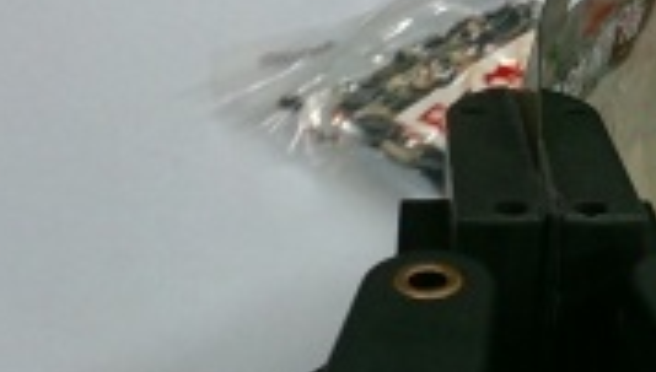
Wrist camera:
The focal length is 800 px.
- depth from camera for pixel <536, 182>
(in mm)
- 94 millimeters
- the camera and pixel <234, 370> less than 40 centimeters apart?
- yes
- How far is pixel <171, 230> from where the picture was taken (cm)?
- 29 centimeters
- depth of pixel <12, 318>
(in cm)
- 26 centimeters
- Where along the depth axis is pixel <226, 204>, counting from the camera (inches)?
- 12 inches
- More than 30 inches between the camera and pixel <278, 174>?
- no
